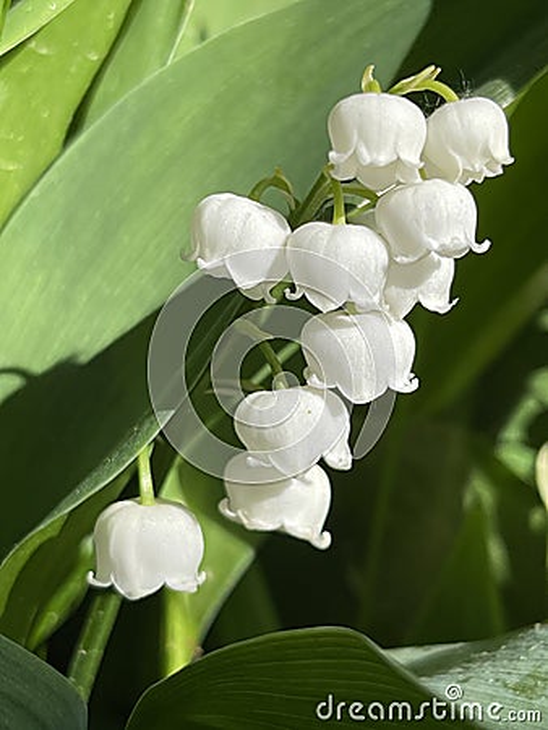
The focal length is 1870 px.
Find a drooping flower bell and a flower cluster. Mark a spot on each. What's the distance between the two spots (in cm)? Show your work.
Drooping flower bell: at (148, 549), depth ≈ 14.0 cm
Flower cluster: at (347, 325), depth ≈ 13.3 cm
Difference in the image plane ≈ 2.2 cm
Depth difference = 14.0 - 13.3 = 0.7 cm
Distance = √(difference in the image plane² + depth difference²) = √(2.2² + 0.7²) = 2.3 cm
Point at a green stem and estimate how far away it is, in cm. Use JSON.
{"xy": [93, 641], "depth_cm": 14.8}
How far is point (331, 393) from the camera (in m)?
0.14
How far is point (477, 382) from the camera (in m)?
0.21
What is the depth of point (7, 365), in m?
0.15
